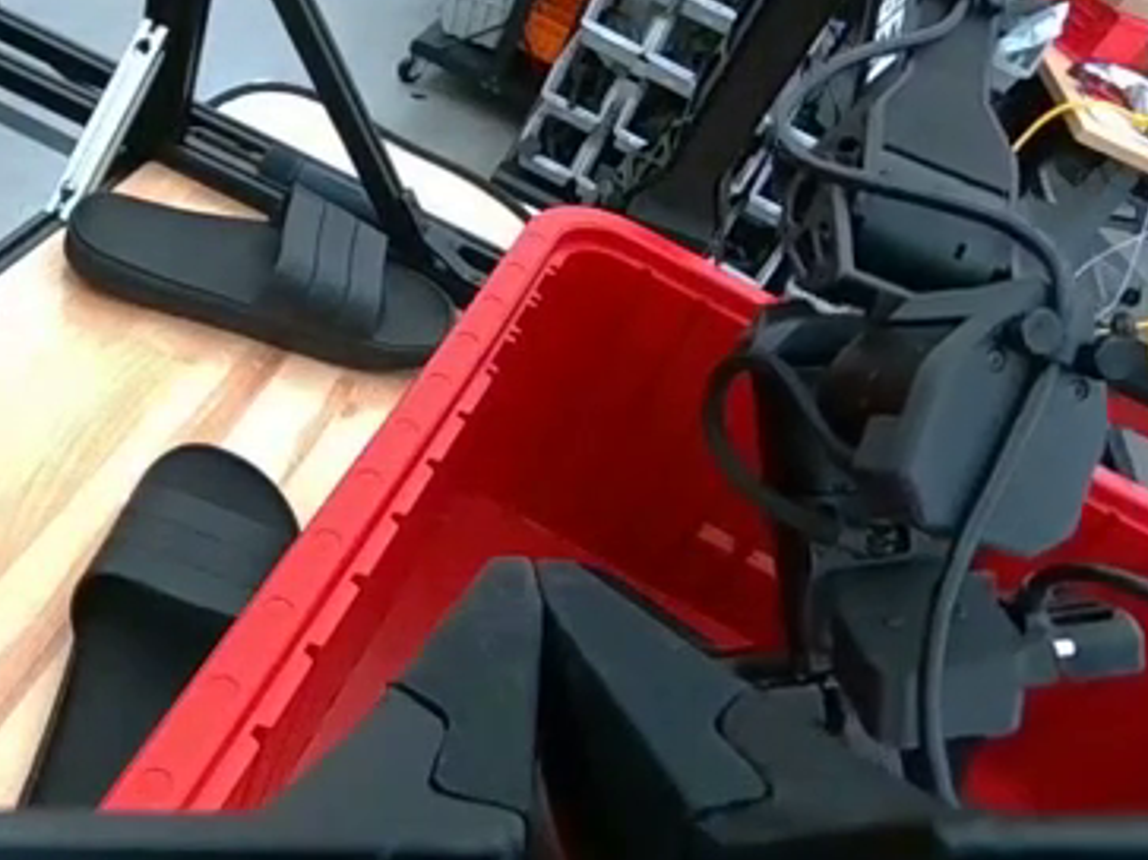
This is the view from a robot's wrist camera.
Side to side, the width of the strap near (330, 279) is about 74 mm.
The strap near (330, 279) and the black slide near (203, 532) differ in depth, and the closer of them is the black slide.
